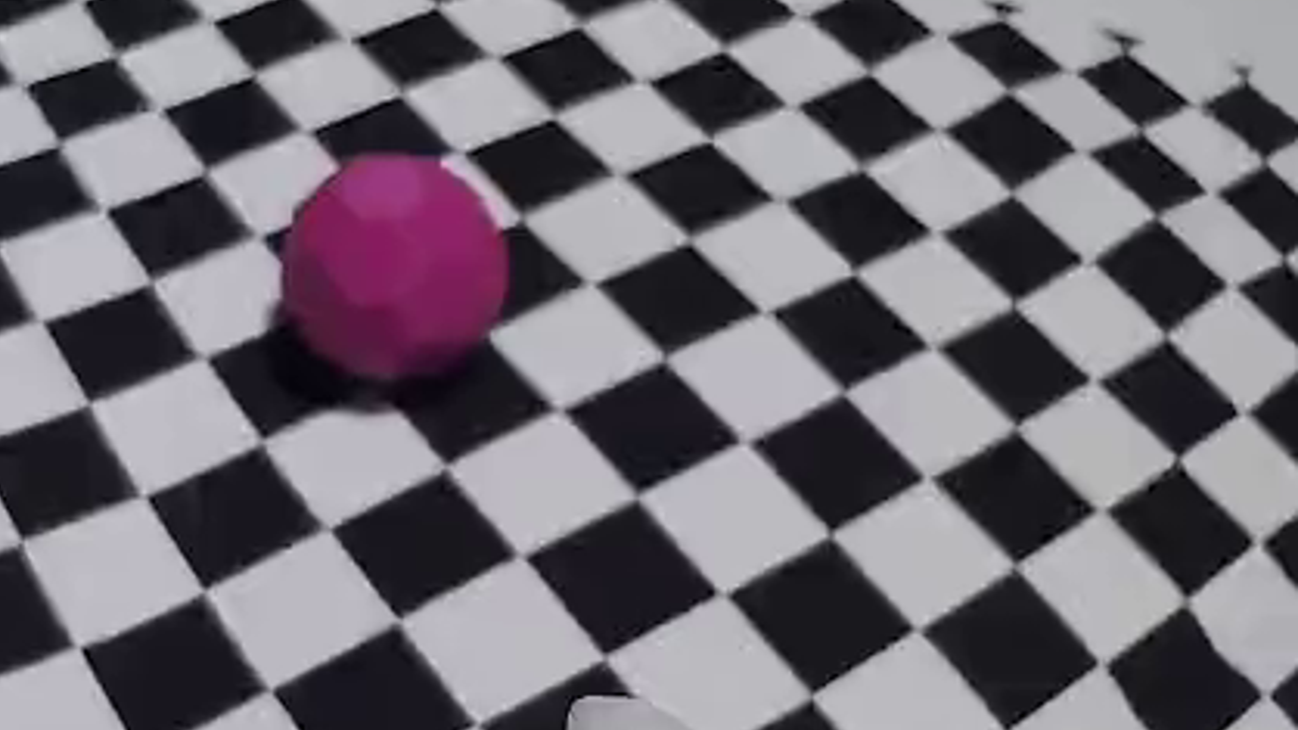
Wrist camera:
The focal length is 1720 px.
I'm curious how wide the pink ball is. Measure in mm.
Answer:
34
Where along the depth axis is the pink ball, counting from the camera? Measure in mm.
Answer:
240
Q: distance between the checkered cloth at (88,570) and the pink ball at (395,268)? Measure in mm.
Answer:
61
